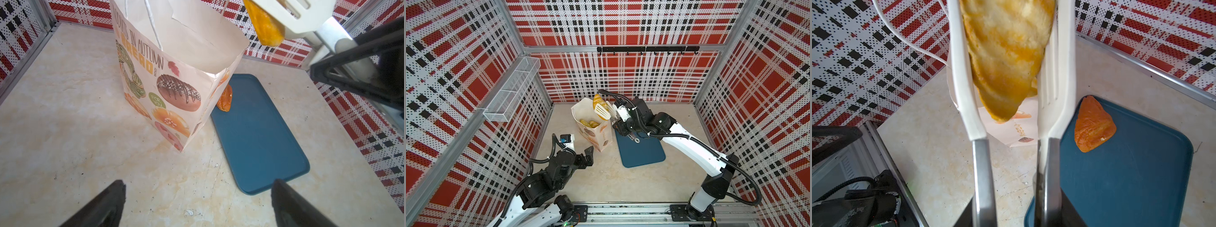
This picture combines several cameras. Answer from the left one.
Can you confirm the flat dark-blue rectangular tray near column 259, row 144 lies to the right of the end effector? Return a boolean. True
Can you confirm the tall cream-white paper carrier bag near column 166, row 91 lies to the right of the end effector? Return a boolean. False
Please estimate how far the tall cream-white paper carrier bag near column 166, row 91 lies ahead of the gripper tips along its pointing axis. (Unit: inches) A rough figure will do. 6
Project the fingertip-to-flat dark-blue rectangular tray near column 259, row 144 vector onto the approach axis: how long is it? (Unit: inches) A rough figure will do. 12
